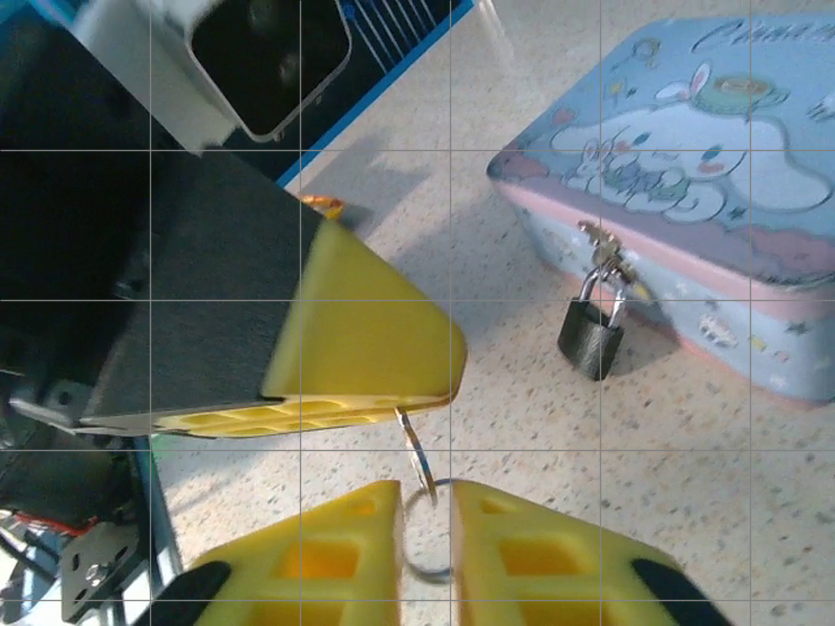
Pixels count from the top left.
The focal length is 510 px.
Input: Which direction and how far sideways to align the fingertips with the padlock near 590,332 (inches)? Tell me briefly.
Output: 3.0 inches to the right, more or less.
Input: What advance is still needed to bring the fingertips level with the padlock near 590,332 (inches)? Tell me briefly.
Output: 5.4 inches from the fingertips.
